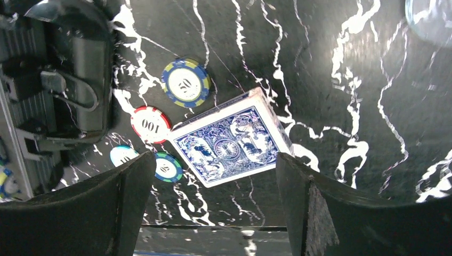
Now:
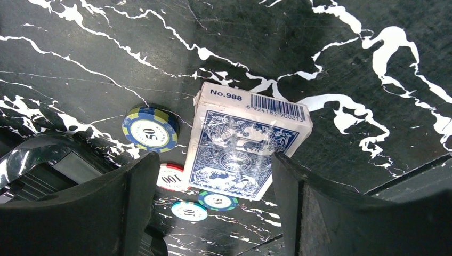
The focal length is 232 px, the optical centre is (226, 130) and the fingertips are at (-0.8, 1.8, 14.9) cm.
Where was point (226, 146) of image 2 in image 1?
[234, 135]
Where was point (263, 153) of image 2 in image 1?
[250, 157]
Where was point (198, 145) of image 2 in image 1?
[217, 121]
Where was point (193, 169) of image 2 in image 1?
[191, 133]
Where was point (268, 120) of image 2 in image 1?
[277, 140]
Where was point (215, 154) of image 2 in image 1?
[220, 135]
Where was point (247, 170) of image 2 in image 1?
[226, 161]
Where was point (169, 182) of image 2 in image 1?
[145, 127]
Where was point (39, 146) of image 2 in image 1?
[85, 14]
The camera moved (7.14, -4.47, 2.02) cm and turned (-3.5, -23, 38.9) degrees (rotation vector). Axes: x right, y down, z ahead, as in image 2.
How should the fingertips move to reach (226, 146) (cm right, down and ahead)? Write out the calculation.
Same point in image 1: (234, 135)
Lens distortion: small
Corrected for the turn = (234, 135) rotated by (3.5, 23, -38.9) degrees = (323, 82)
Parallax in x = 323 - 226 = 97 px
Pixels from centre = 323 - 226 = 97 px
Depth = (focal length * move right - pixels from centre * move ahead) / parallax = (232 * 7.14 - 97 * 2.02) / 97 = (1656.48 - 195.94) / 97 = 1460.54 / 97 = 15.1 cm
Right of the camera = (x - centre x) * depth / focal length = (226 - 226) * 15.1 / 232 = 0.0 cm
Down from the camera = (y - centre y) * depth / focal length = (146 - 130) * 15.1 / 232 = 1.0 cm
From the fingertips = (right, down, depth) - fingertips = (0.0, 1.0, 15.1) - (-0.8, 1.8, 14.9) = (0.8, -0.8, 0.2) cm
Would closing now pinch that exact spot? maybe
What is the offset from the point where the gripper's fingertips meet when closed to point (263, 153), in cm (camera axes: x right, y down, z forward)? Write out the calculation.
Same point in image 1: (250, 157)
Lens distortion: small
Corrected for the turn = (250, 157) rotated by (3.5, 23, -38.9) degrees = (355, 89)
Parallax in x = 355 - 263 = 92 px
Pixels from centre = 355 - 226 = 129 px
Depth = (focal length * move right - pixels from centre * move ahead) / parallax = (232 * 7.14 - 129 * 2.02) / 92 = (1656.48 - 260.58) / 92 = 1395.9 / 92 = 15.2 cm
Right of the camera = (x - centre x) * depth / focal length = (263 - 226) * 15.2 / 232 = 2.4 cm
Down from the camera = (y - centre y) * depth / focal length = (153 - 130) * 15.2 / 232 = 1.5 cm
From the fingertips = (right, down, depth) - fingertips = (2.4, 1.5, 15.2) - (-0.8, 1.8, 14.9) = (3.2, -0.3, 0.3) cm
Would closing now pinch that exact spot? maybe
